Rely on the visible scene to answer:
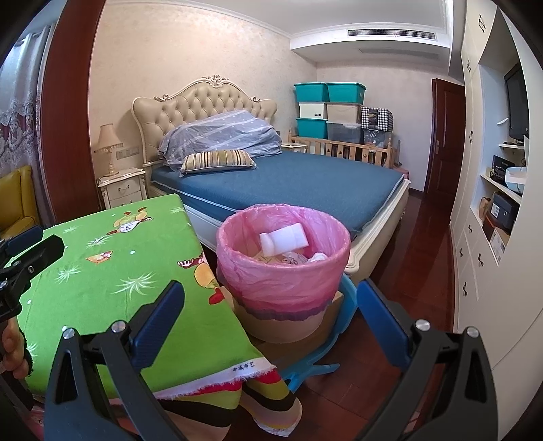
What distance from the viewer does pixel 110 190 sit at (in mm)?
1389

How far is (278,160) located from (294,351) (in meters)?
1.667

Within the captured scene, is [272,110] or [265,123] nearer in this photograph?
[265,123]

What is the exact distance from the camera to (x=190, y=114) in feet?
6.502

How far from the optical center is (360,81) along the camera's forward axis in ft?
9.974

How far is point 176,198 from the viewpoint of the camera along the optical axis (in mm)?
597

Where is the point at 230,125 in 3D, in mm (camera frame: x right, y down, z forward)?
(-408, -983, 1900)

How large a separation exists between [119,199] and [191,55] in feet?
6.125

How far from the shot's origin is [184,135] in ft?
5.389

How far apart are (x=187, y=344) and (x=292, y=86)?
395.0 centimetres

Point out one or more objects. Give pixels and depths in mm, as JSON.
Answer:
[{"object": "pink bag", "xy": [288, 289], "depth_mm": 277}, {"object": "bin", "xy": [283, 257], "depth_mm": 464}]

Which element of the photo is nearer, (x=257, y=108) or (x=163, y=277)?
(x=163, y=277)

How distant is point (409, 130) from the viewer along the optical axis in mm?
2813

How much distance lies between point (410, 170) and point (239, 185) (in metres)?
3.363

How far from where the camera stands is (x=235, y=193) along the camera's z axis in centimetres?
104.3

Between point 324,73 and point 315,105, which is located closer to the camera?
point 315,105

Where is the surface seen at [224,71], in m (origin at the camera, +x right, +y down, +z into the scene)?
(-0.618, -1.996, 2.173)

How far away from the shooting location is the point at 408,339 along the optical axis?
0.059 meters
